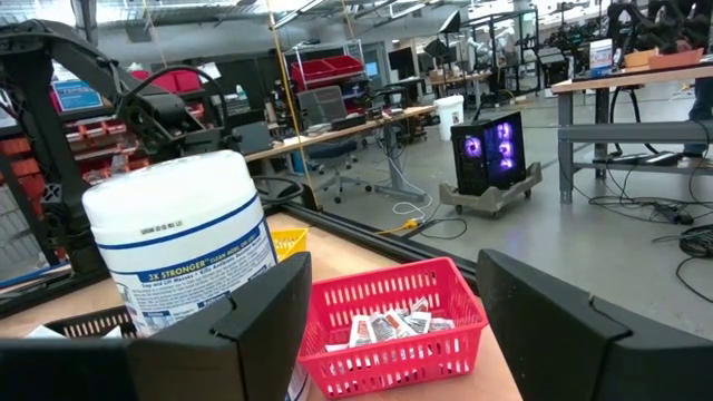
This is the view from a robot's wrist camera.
Measured left/right from the fingertips, the white packet at (x=362, y=326) sits 0.5 cm to the left.
The in-plane displacement between the gripper axis and the red tray at (x=429, y=357) amounts to 4.6 cm to the right and 15.6 cm down.
Seen from the camera, the red tray at (x=429, y=357) lies at a depth of 28.1 cm.
The approach depth from the fingertips to the yellow tray at (x=287, y=238) is about 38.6 cm.
The forward offset of the white packet at (x=362, y=326) from the gripper's fingertips along the tool axis is 18.0 cm.
Aligning the TCP with the yellow tray at (x=287, y=238) requires a shift to the left.
